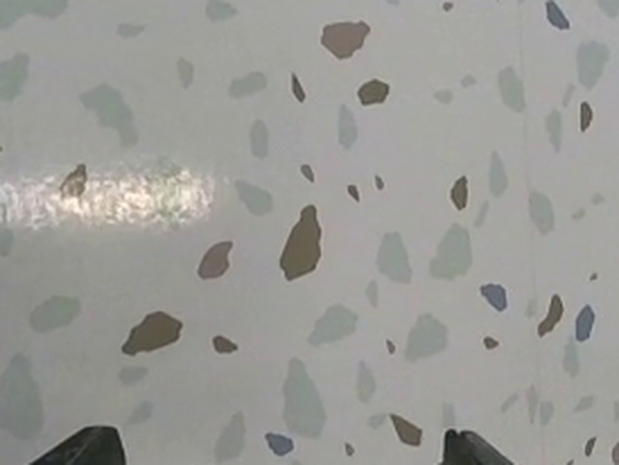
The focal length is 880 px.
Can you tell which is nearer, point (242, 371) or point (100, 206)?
point (100, 206)

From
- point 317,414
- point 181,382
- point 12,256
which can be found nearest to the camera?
point 12,256

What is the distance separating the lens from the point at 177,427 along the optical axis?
0.838 feet

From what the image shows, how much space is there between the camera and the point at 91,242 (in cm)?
24.3

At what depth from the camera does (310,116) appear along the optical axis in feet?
0.943

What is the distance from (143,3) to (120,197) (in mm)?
55

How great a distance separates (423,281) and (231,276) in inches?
3.12

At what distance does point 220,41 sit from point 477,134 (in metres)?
0.111

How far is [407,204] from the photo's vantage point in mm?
311

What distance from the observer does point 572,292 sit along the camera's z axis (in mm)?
363

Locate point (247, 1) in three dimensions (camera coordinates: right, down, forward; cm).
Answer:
(-1.9, -7.0, 27.5)

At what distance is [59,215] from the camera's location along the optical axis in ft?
0.781

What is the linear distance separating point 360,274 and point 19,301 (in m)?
0.114

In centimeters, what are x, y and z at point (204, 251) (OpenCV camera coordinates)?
(-3.1, 0.6, 26.3)

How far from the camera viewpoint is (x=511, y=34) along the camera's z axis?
0.345 meters

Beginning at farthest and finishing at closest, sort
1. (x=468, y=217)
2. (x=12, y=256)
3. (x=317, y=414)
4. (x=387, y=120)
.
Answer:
(x=468, y=217) > (x=387, y=120) > (x=317, y=414) > (x=12, y=256)

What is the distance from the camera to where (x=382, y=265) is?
30.3 centimetres

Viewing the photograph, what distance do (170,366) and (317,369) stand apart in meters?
0.053

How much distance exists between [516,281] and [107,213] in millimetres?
170

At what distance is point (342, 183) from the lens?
0.294 meters

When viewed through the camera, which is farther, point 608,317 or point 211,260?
point 608,317

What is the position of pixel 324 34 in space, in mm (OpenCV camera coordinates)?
(5, -64, 292)

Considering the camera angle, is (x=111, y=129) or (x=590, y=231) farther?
(x=590, y=231)
